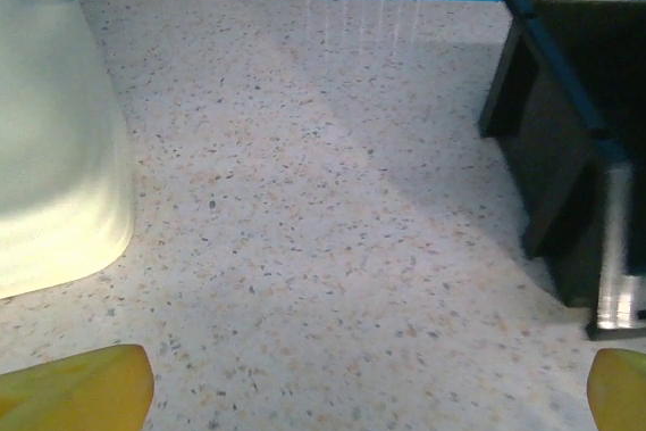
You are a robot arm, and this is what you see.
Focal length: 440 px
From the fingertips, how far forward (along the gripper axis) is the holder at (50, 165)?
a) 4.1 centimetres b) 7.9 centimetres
b)
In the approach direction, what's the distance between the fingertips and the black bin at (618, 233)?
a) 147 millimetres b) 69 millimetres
b)
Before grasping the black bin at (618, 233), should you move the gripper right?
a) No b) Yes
b)
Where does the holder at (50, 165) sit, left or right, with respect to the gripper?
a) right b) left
b)
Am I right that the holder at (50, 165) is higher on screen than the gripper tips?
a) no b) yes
b)
